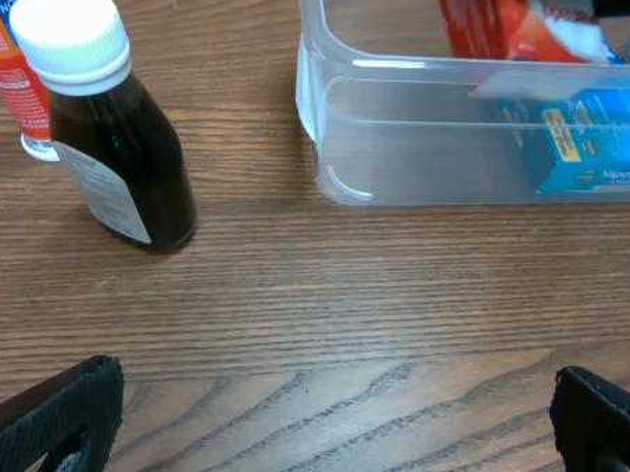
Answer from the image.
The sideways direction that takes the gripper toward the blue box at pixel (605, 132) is right.
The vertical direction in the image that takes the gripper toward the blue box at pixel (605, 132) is up.
